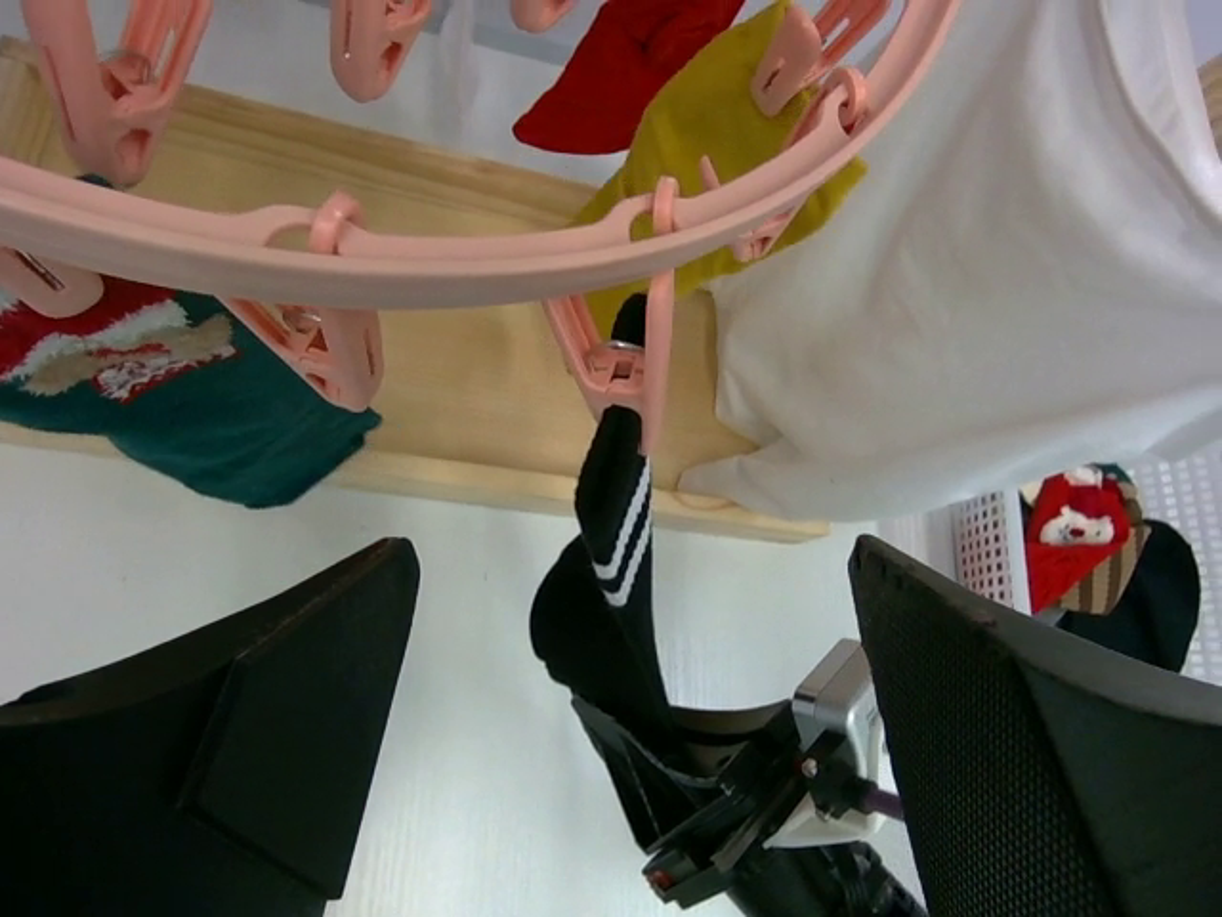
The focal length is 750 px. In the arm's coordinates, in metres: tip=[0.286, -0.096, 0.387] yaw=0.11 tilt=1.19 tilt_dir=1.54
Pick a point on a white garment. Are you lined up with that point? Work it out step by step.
White garment: pixel (999, 319)
Spot straight below the gripper: (444, 646)
Gap right in the image ≈ 0.221 m
Gap up in the image ≈ 0.139 m
Image right, in the arm's axes = (cos(yaw), sin(yaw)) = (cos(0.11), sin(0.11)) = (0.994, 0.110)
Image up, in the arm's axes = (-sin(yaw), cos(yaw)) = (-0.110, 0.994)
Move = gap right · image right + gap up · image up = 0.221 · (0.994, 0.110) + 0.139 · (-0.110, 0.994) = (0.204, 0.162) m
Target = tip + move = (0.286, -0.096) + (0.204, 0.162) = (0.490, 0.066) m
Distance to move = √(0.204² + 0.162²) = 0.260 m
Lined up (within 0.02 m)? 0.260 ≥ 0.02, so no
